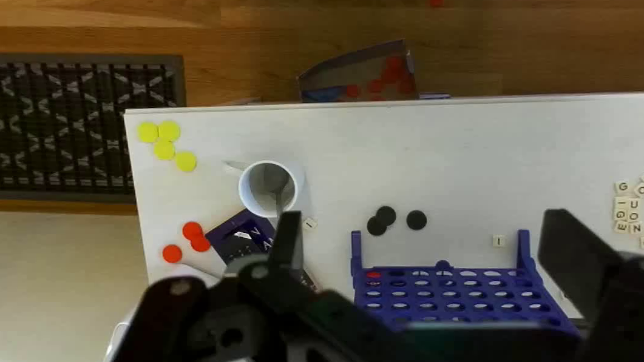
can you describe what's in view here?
a white tabletop holds a white mug, a blue upright game rack with rows of holes, small groups of yellow, red and black discs, and some letter tiles off to the right. past the table edge there's a wooden floor with a dark patterned mat and an open box with red pieces in it. dark gripper parts fill much of the bottom of the picture.
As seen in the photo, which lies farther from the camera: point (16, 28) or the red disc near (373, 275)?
Of point (16, 28) and the red disc near (373, 275), the one sitting further away is point (16, 28).
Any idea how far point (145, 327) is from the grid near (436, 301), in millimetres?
The grid near (436, 301) lies at a distance from point (145, 327) of about 525 millimetres.
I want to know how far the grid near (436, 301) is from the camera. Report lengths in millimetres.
From where the picture was taken, the grid near (436, 301) is about 571 millimetres away.
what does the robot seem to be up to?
probably putting discs into the game rack
